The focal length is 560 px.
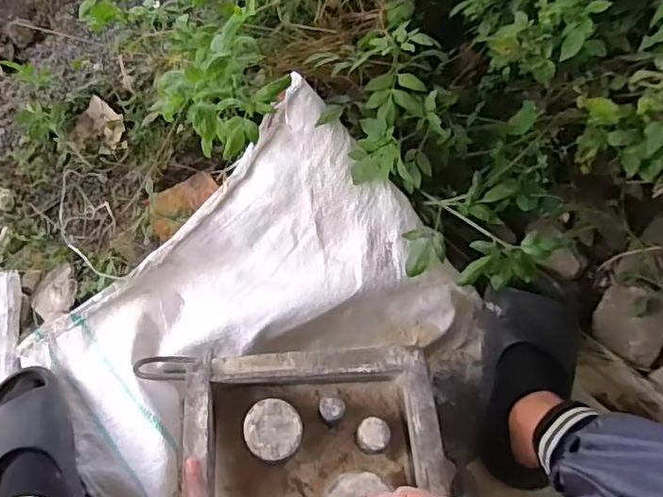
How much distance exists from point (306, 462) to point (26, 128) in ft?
2.183

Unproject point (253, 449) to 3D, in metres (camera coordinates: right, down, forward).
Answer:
(-0.081, 0.198, 0.571)

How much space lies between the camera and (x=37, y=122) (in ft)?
2.740

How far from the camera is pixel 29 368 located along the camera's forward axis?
670 mm

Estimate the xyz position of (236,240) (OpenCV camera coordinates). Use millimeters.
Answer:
(-122, -11, 700)

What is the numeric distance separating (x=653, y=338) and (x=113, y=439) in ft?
2.115

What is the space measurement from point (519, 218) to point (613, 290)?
0.143m

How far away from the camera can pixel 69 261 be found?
758 mm

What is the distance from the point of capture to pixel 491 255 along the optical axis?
617mm

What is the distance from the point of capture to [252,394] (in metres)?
0.642

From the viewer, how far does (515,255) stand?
63.2 cm

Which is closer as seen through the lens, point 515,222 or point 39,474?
point 39,474

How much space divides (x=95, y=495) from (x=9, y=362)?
212mm

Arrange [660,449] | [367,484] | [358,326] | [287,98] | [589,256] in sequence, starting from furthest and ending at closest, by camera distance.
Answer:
[589,256] > [358,326] > [287,98] > [367,484] > [660,449]

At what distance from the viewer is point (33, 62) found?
91.7 centimetres

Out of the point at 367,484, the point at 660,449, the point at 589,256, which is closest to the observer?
the point at 660,449

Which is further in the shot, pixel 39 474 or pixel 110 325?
pixel 110 325

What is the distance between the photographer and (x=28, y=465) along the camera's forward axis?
0.573m

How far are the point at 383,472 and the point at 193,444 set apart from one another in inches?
7.77

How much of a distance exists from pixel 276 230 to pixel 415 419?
0.262 metres

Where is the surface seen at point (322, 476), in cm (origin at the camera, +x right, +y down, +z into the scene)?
(-1.5, 23.5, 61.3)

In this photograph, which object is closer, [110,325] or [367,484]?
[367,484]

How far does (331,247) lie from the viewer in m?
0.699
